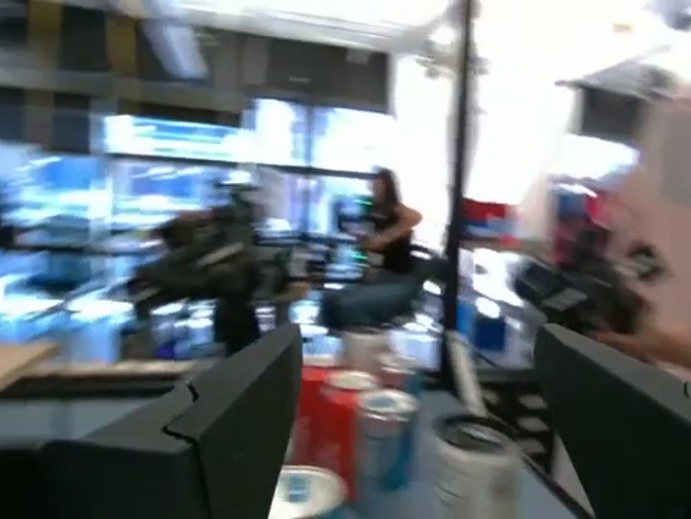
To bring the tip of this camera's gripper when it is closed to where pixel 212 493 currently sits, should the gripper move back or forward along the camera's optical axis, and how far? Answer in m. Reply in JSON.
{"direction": "back", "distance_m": 0.045}

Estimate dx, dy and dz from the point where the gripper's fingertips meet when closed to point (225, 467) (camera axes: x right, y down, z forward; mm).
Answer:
(-34, 10, -41)

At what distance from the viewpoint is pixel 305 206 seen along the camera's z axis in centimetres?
395.2

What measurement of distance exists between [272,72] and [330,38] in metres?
0.58

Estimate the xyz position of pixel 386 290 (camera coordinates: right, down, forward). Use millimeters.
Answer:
(249, 186, 2787)

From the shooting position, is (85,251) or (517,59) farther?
(85,251)

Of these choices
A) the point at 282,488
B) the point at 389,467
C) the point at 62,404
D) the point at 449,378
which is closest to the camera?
the point at 282,488

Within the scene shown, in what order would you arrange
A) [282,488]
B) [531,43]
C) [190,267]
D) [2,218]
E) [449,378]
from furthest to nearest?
[2,218] → [531,43] → [449,378] → [190,267] → [282,488]

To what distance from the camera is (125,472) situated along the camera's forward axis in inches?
1.80

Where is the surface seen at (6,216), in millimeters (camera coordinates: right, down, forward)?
(-2774, -348, 3963)

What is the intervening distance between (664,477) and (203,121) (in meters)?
4.38

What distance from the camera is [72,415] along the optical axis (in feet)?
2.22

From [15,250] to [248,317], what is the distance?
13.656 ft

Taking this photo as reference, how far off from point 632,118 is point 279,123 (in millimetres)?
2916

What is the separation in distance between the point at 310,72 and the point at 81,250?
8.113 ft

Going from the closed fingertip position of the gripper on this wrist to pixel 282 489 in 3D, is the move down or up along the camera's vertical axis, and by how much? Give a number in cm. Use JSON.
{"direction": "down", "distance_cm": 11.5}

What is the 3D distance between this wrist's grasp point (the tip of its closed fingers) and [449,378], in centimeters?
75.5

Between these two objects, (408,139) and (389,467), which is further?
(408,139)

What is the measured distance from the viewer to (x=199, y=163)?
410.1 cm

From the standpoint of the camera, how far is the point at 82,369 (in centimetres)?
85.1

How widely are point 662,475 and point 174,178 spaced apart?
438.3cm

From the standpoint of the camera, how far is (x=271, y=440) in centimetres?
8.5

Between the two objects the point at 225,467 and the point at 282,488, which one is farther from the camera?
the point at 282,488

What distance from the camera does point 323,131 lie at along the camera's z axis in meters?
4.14

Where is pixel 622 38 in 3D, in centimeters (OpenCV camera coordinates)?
(194.5, -155.3, 313.2)

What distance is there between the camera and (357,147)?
414.9 cm

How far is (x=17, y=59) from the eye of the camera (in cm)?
390.5
